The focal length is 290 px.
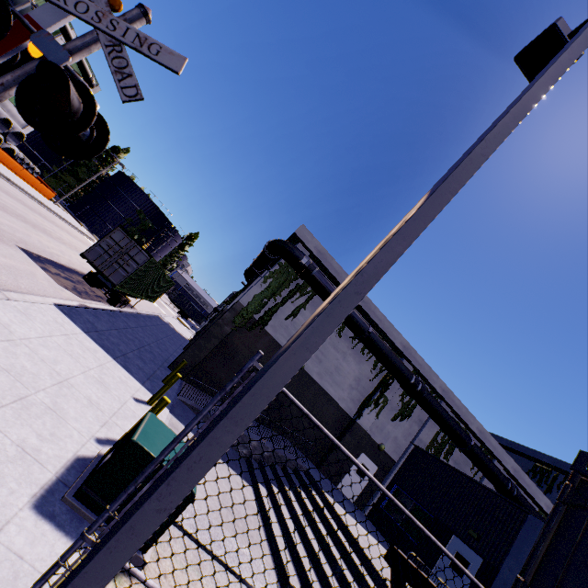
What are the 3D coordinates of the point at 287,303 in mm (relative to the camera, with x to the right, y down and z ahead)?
(-410, 574, 17484)

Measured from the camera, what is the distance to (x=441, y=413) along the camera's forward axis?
17953 mm

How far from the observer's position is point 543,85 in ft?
10.7

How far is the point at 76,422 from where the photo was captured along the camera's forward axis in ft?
18.0

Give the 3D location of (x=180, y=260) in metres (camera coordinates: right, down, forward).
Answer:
(-30.44, -9.00, 78.88)

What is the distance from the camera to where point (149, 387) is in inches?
405

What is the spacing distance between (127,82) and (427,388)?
69.1ft

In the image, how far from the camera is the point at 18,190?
25.0m

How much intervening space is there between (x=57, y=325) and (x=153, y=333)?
39.3 ft

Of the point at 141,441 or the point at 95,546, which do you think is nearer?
the point at 95,546

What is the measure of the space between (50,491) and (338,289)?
4.67 m

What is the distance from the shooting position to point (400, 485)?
1712 centimetres

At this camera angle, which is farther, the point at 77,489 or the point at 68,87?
the point at 77,489

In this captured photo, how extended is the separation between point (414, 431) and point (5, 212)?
26379 millimetres

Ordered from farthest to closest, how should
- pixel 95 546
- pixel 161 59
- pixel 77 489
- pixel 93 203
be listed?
1. pixel 93 203
2. pixel 77 489
3. pixel 161 59
4. pixel 95 546

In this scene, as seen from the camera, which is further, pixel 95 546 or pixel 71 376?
pixel 71 376

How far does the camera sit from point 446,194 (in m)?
2.74

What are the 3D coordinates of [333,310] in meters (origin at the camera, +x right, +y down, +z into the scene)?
(0.31, 0.13, 2.31)

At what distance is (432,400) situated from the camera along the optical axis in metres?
17.9

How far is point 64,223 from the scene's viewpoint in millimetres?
32344

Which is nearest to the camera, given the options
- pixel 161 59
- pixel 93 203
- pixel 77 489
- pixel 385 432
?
pixel 161 59

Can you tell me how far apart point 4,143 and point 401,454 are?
45513mm

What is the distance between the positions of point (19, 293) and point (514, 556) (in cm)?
1893
